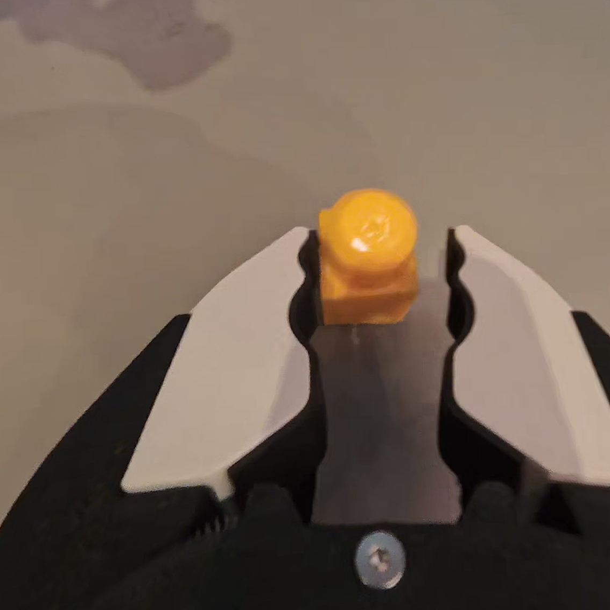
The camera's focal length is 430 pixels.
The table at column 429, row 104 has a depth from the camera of 19.5 cm.
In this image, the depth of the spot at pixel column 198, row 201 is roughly 20.2 cm.
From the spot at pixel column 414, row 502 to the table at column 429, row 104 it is 17.3 cm.
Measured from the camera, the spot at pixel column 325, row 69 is 21.1 cm away.
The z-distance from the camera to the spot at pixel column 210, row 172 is 20.5 cm.
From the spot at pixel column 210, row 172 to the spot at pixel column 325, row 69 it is 7.9 cm.
